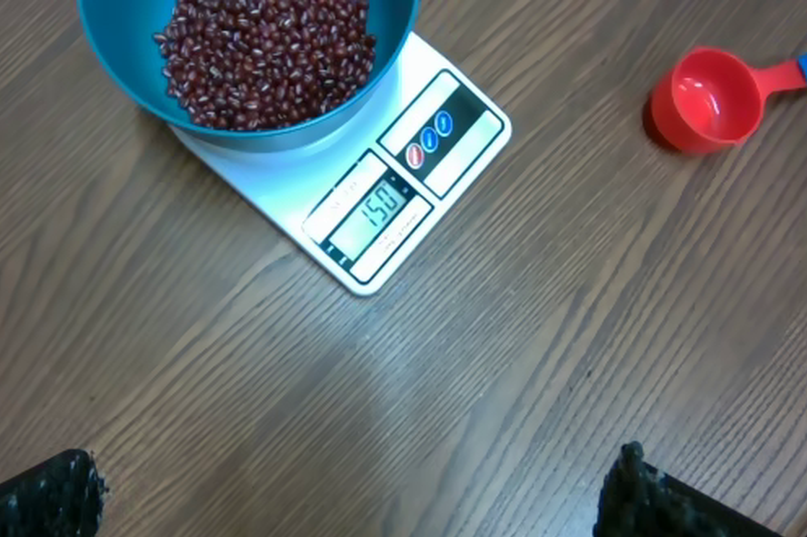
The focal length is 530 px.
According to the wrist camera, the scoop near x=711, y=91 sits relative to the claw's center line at 4 cm up.
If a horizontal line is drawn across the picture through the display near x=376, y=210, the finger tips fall below it.
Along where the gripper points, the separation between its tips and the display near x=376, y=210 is 25 cm.
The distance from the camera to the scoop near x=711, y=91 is 35 cm.
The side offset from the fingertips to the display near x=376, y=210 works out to 1 cm right.
